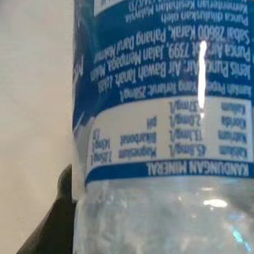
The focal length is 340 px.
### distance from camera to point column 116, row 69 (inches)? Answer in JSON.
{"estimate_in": 3}

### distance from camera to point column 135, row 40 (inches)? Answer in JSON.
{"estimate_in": 3}

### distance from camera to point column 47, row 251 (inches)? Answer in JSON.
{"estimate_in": 3}

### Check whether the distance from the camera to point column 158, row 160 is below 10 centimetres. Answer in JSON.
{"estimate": true}

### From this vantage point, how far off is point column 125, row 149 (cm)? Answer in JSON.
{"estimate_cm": 7}

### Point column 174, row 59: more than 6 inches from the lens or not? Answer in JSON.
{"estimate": false}

